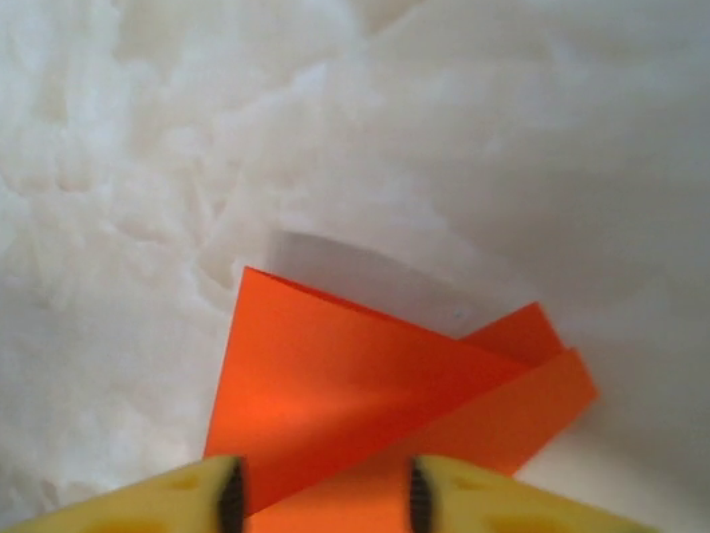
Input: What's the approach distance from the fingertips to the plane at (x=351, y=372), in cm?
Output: Approx. 2.8 cm.
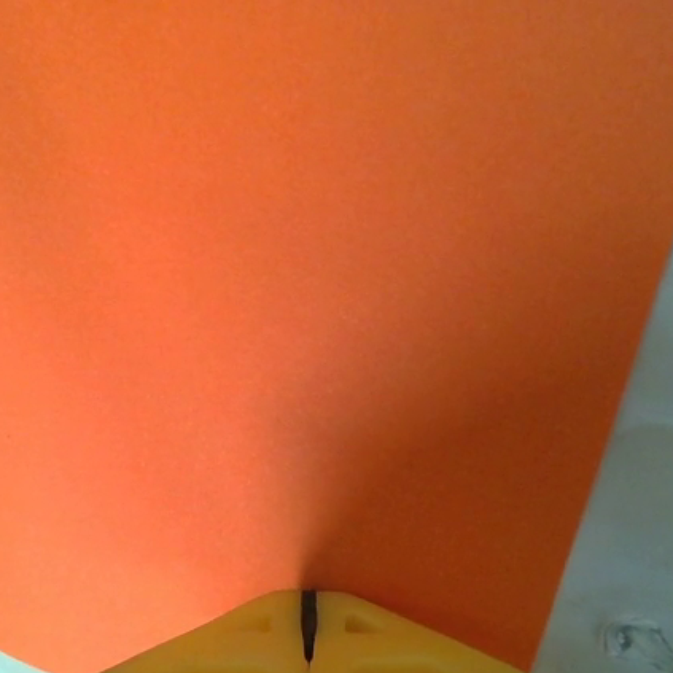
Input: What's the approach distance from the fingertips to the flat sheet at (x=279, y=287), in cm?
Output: Approx. 0.8 cm.
